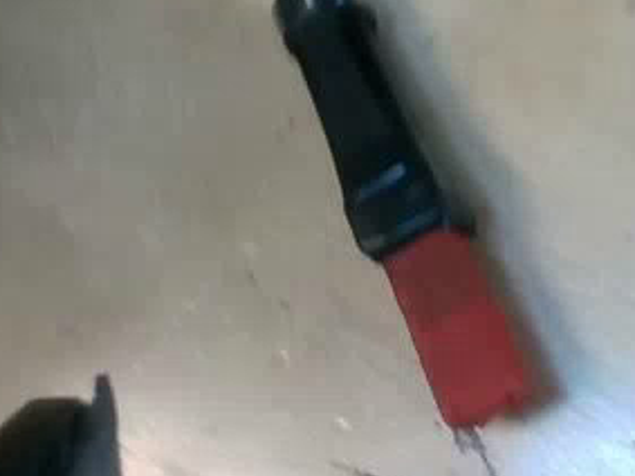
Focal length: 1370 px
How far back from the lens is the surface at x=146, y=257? 39.5 cm
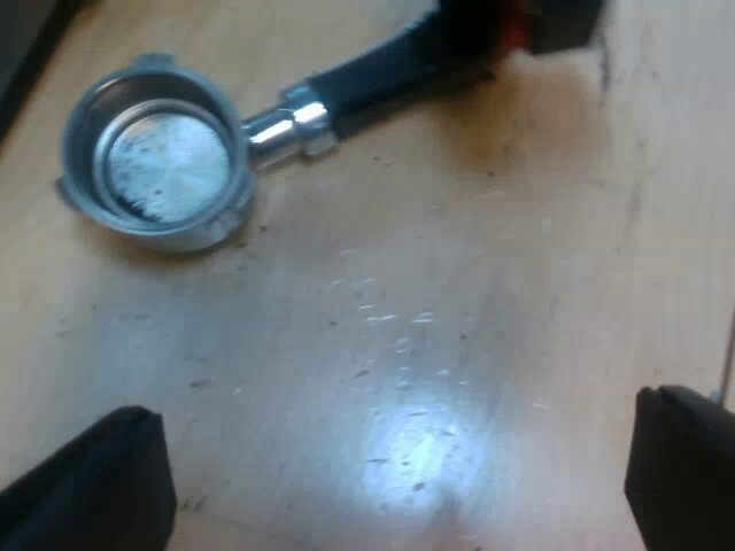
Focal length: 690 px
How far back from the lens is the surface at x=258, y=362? 24.8 cm
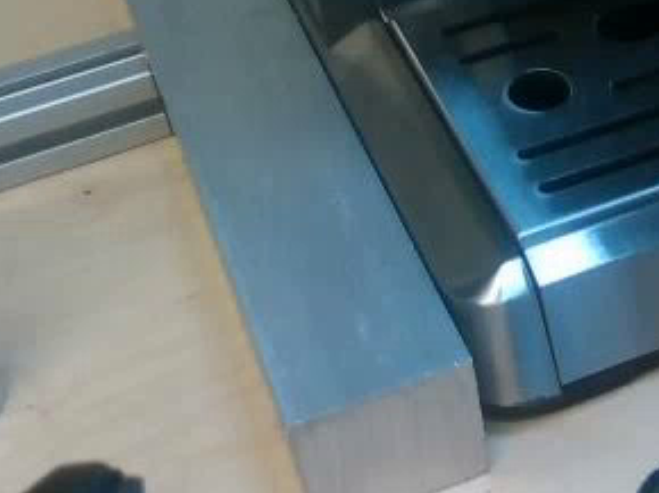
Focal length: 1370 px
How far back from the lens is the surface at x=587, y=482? 37.6 cm
